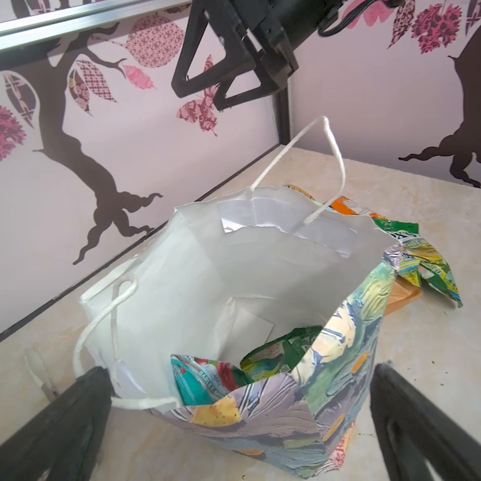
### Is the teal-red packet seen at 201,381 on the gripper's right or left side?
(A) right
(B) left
B

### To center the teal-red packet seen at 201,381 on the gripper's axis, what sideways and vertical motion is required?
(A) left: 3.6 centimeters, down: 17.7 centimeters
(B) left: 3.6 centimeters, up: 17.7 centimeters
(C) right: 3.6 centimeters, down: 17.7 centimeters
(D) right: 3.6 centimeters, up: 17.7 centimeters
A

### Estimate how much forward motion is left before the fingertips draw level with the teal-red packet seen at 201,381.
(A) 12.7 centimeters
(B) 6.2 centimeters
A

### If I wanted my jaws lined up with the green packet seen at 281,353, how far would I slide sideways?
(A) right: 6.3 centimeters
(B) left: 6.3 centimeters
A

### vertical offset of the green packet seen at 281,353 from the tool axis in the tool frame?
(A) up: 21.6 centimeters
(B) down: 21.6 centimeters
B

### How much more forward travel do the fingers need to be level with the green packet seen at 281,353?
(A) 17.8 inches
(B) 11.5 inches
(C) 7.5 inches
C

